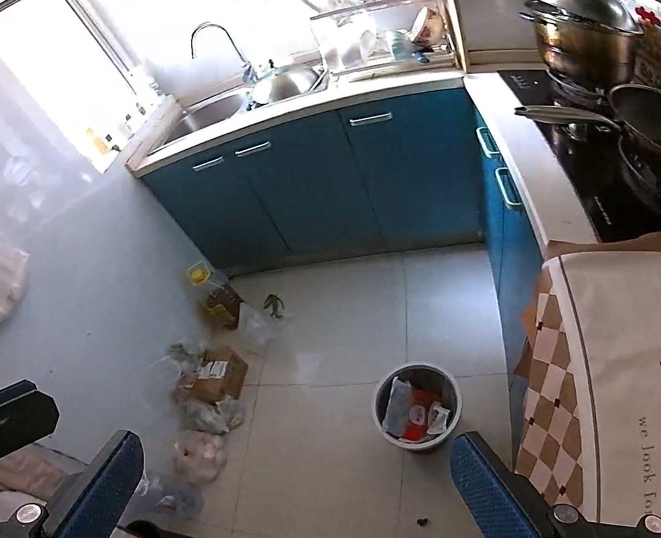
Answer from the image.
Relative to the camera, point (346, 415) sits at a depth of 1.22 meters.
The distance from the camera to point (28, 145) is 0.83 meters.
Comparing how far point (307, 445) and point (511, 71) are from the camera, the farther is point (307, 445).
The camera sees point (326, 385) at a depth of 1.31 meters.
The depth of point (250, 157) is 1.24 meters.
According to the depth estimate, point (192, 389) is 1.32 meters from the camera.
